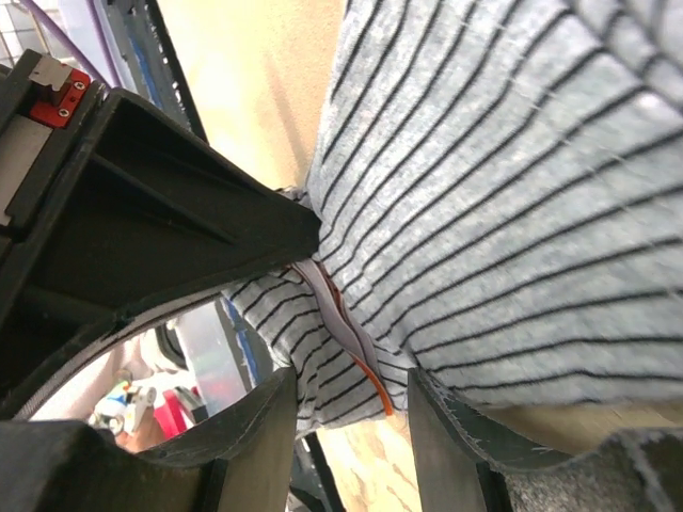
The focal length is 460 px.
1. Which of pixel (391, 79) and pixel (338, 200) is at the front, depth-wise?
pixel (391, 79)
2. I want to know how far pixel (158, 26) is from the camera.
31.4 centimeters
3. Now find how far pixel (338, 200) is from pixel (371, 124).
3.3 centimeters
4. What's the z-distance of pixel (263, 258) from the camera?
15.2 centimeters
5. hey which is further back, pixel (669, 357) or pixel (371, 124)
pixel (371, 124)
